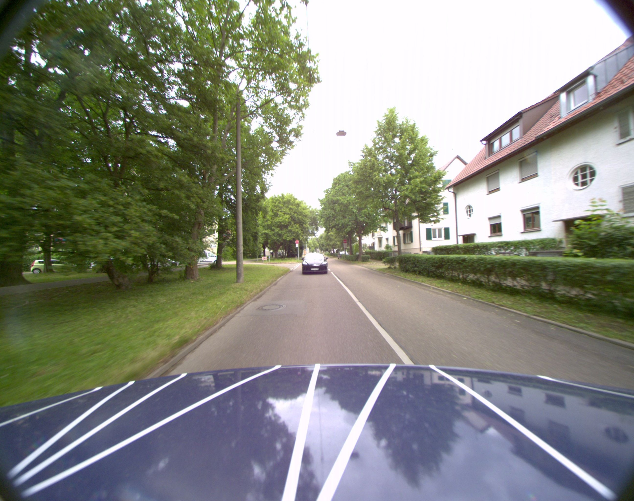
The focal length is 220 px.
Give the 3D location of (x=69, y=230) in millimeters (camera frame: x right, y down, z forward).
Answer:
(-5232, -469, 4681)

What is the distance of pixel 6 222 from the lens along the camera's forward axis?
441 cm

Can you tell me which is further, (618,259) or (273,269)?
(273,269)

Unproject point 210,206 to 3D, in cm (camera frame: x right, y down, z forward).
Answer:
(-410, -178, 850)

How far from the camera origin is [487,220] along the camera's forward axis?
15.2 m

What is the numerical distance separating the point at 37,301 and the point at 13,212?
656 centimetres

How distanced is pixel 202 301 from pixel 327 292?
4617 mm

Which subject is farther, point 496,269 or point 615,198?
point 615,198

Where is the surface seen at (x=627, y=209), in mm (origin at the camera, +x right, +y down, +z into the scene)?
(11497, -1608, 8286)

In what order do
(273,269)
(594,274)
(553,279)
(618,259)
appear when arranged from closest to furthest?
(594,274) → (553,279) → (618,259) → (273,269)

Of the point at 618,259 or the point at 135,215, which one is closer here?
the point at 135,215

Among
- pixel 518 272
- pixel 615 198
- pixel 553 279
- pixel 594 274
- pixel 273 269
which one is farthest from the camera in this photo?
pixel 273 269

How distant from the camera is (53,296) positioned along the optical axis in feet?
30.7

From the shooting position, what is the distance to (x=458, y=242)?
60.1 feet

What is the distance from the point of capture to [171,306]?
7.03 metres

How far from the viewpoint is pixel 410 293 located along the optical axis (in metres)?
8.59

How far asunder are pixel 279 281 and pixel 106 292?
8.06 meters

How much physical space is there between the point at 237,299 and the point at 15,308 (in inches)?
290

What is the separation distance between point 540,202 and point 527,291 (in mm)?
9147

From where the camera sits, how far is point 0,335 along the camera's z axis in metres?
4.97

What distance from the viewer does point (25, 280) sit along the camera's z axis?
1189 cm

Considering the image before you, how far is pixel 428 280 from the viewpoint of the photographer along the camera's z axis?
34.9ft

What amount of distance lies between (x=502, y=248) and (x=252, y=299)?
38.4 ft
